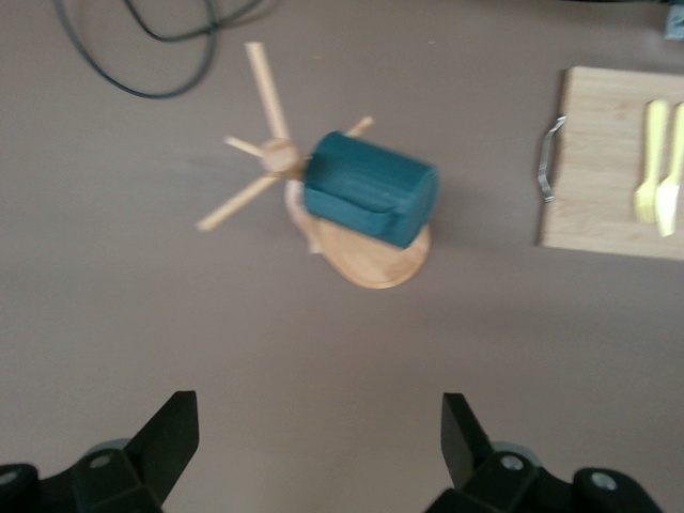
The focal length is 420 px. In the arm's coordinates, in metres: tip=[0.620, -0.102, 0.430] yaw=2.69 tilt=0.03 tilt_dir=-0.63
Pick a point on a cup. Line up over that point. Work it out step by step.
Cup: pixel (370, 189)
Spot straight below the gripper: (347, 279)
Error right in the picture ≈ 0.026 m
Error up in the picture ≈ 0.104 m
Picture right, in the arm's axes = (cos(yaw), sin(yaw)) = (cos(2.69), sin(2.69)) = (-0.900, 0.436)
Picture up, in the arm's axes = (-sin(yaw), cos(yaw)) = (-0.436, -0.900)
Move = error right × picture right + error up × picture up = 0.026 × (-0.900, 0.436) + 0.104 × (-0.436, -0.900) = (-0.069, -0.082) m
New position = tip + move = (0.620, -0.102) + (-0.069, -0.082) = (0.551, -0.184) m
Distance to move = √((-0.069)² + (-0.082)²) = 0.107 m
Lined up before moving (within 0.02 m)? 0.107 ≥ 0.02, so no
